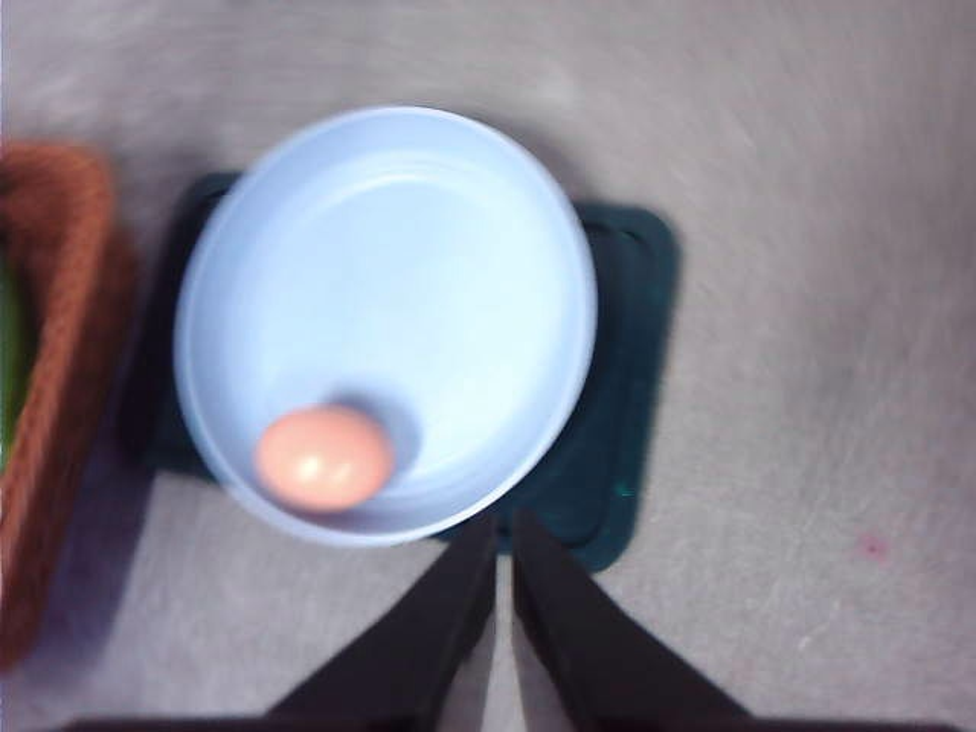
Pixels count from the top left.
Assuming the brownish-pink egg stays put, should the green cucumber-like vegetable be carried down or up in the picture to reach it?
down

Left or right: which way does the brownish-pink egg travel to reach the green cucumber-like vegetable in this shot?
left

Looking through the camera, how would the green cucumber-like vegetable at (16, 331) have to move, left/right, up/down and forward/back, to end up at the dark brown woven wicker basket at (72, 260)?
5.0 centimeters right, 3.2 centimeters up and 3.3 centimeters back

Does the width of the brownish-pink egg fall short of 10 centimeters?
yes

